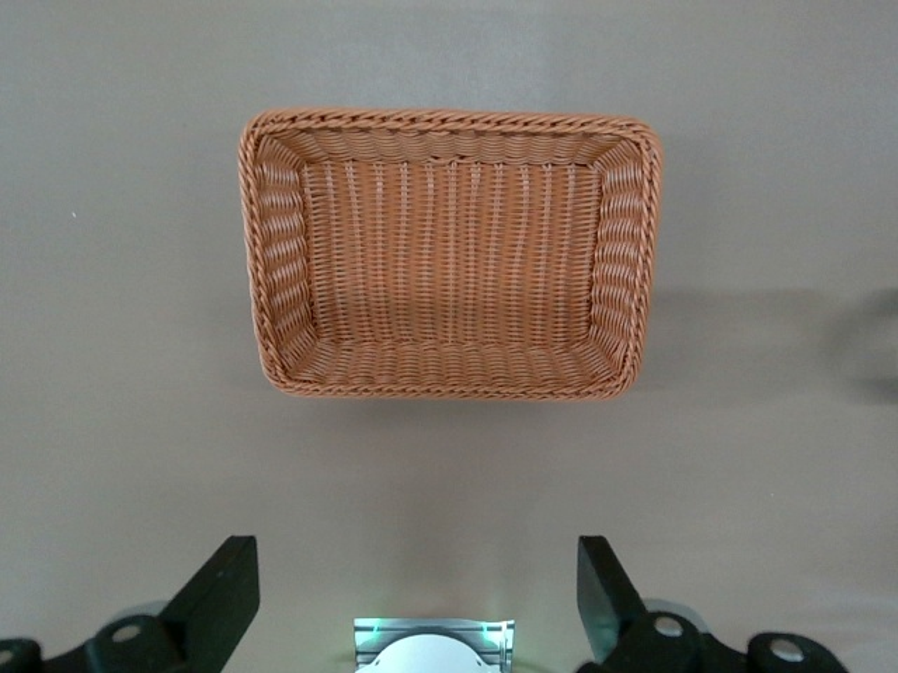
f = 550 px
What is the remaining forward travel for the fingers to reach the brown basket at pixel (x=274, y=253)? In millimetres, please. 316 millimeters.
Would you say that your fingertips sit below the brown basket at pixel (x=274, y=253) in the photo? Yes.
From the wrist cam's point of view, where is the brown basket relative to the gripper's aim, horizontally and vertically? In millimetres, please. Left by 145 millimeters and up by 112 millimeters.
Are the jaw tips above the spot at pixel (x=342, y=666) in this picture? Yes.
